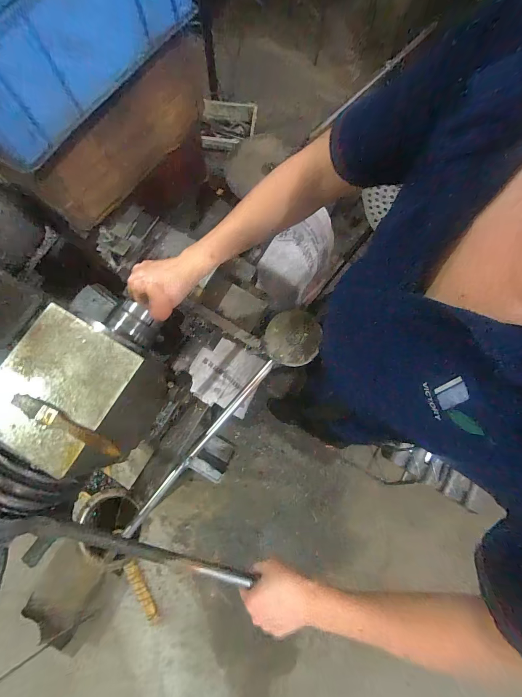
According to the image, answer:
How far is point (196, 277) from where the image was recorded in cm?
42.9

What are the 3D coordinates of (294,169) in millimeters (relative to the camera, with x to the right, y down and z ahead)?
(42, -220, 379)

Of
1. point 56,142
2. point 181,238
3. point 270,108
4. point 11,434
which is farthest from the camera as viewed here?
point 270,108

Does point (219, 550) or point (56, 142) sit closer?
point (56, 142)

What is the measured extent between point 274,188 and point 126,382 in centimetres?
31.3

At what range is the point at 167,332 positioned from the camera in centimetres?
55.6

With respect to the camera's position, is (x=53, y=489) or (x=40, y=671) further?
(x=40, y=671)

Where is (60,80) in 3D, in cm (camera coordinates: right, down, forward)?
(-25.4, -34.0, 39.1)

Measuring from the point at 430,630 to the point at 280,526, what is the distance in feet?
3.737

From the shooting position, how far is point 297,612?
1.346 ft

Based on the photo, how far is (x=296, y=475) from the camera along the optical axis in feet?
4.521

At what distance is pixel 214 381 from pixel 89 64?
54.8 centimetres

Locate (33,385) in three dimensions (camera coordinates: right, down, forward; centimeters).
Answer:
(-29.1, 4.7, 39.3)

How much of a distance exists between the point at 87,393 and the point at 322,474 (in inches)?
47.68

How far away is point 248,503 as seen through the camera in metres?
1.364

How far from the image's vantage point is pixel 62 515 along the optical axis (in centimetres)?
43.0

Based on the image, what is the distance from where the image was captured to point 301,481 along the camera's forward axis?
1.379 m

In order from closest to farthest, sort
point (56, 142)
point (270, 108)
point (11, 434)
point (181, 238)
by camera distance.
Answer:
point (11, 434), point (56, 142), point (181, 238), point (270, 108)

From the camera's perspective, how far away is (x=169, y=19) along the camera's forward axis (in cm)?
47.3

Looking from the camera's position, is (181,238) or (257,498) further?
(257,498)

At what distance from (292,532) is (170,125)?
4.911 feet

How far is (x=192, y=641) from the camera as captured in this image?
4.111 ft

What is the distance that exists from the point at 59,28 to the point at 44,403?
447 millimetres
